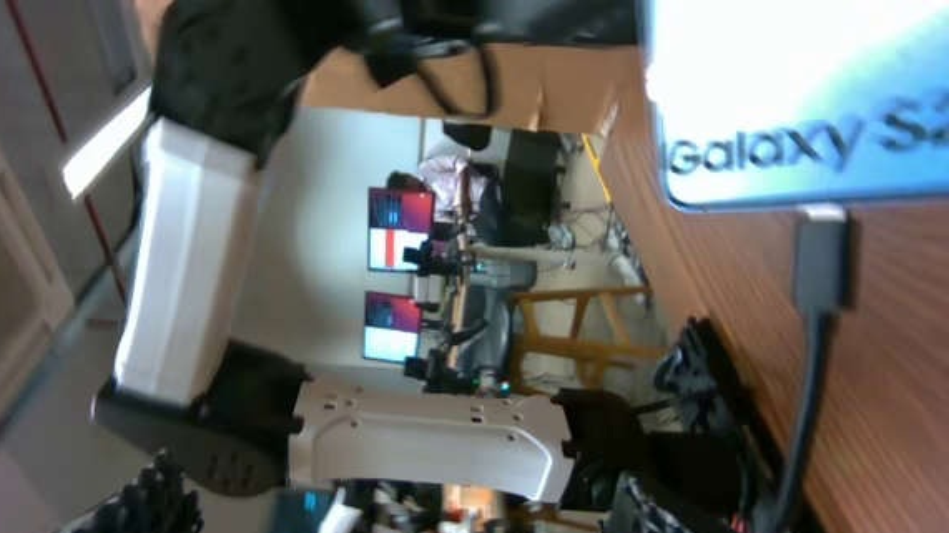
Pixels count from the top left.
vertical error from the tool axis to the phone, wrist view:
Up by 65 mm
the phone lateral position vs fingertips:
Right by 83 mm
